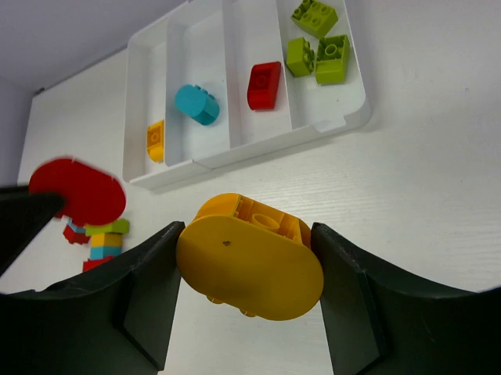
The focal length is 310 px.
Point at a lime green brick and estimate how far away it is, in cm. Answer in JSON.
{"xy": [333, 54], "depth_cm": 33.6}
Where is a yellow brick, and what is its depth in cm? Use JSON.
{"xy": [103, 238], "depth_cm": 45.6}
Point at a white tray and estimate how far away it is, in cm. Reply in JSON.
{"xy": [207, 43], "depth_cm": 47.4}
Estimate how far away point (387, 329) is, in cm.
6.5
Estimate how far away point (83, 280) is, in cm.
7.9
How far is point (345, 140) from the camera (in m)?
0.332
